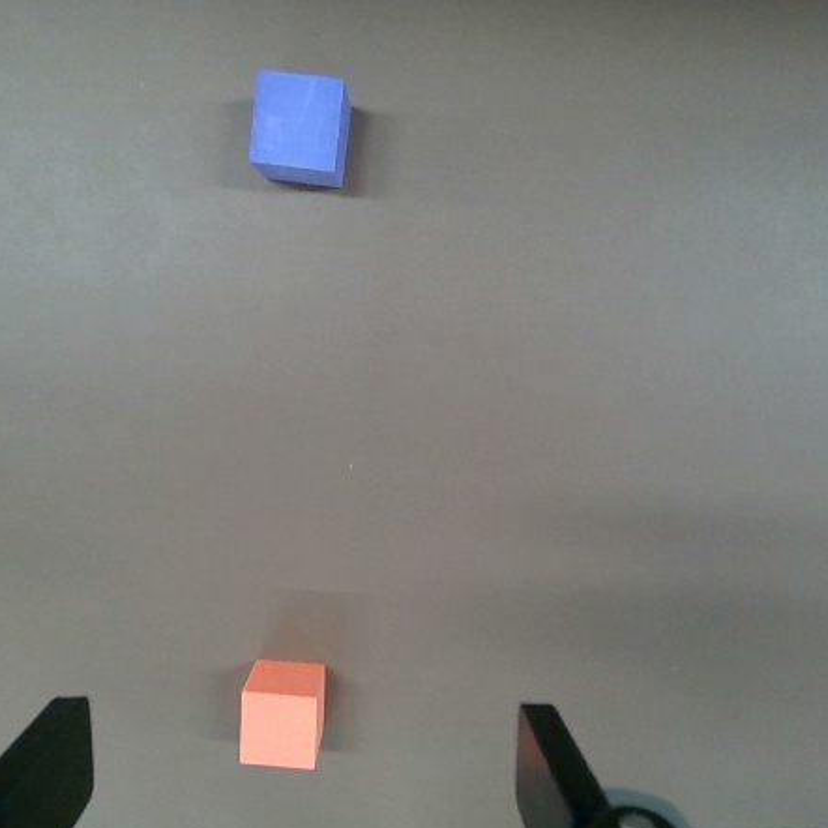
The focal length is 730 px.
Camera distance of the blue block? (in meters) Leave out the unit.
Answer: 0.488
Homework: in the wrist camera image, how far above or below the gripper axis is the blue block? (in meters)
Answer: 0.251 up
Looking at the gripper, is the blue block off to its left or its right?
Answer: left
